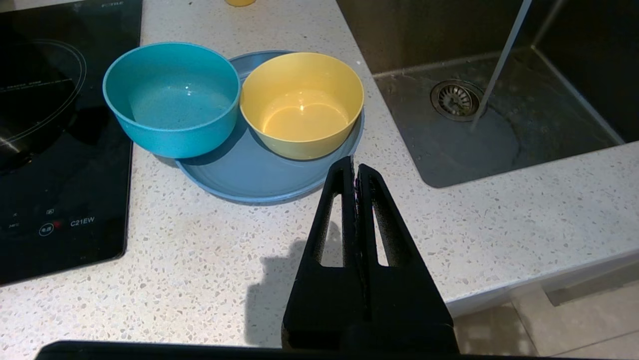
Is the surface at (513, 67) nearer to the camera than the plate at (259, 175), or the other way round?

the plate at (259, 175)

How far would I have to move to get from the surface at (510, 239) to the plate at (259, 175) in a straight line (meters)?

around 0.239 m

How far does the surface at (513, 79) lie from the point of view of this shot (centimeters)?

around 68.1 cm

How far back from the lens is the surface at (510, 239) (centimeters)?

around 29.1 cm

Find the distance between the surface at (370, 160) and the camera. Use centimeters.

around 33.5 cm

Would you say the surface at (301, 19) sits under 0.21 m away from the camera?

no

